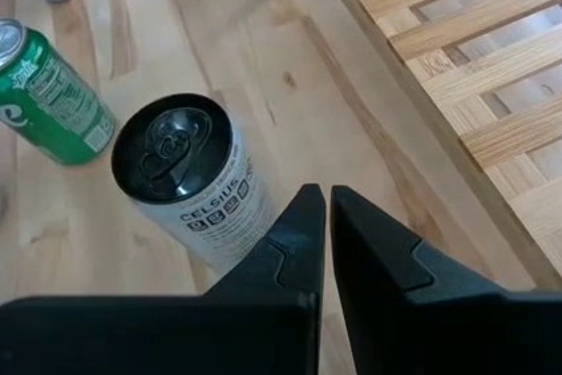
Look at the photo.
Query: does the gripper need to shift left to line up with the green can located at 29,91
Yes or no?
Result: yes
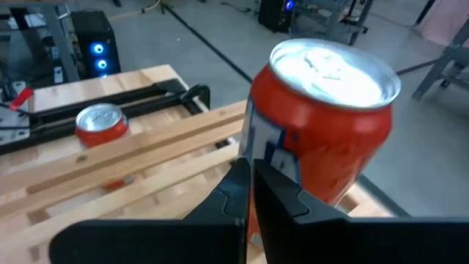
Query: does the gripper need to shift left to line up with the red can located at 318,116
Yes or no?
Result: no
